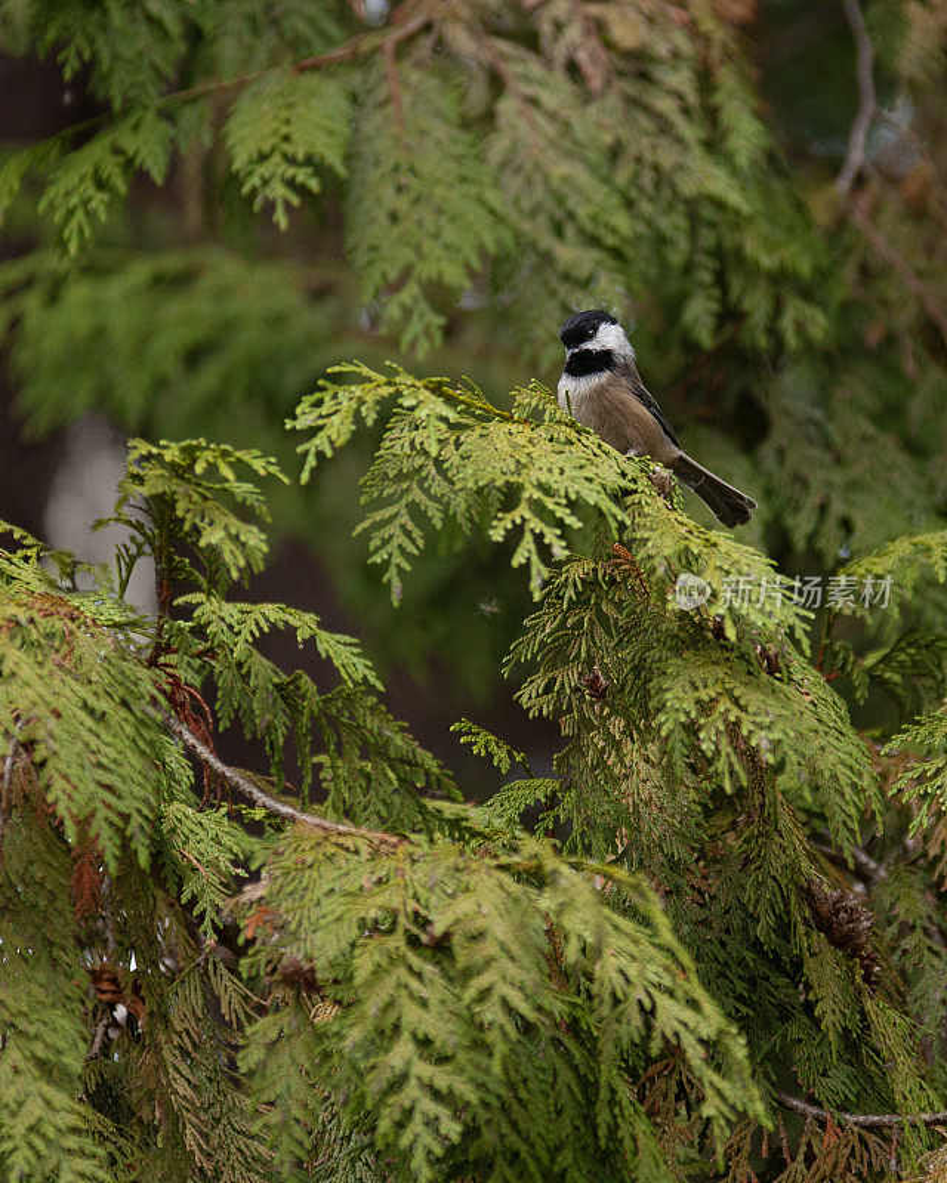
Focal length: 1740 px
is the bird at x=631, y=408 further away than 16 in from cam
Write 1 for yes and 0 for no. 1
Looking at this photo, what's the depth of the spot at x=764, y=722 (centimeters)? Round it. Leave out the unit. 61
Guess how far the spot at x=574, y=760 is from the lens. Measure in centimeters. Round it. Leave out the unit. 67
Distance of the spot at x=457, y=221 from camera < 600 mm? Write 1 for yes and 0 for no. 0
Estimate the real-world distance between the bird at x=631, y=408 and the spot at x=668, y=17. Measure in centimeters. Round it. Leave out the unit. 33
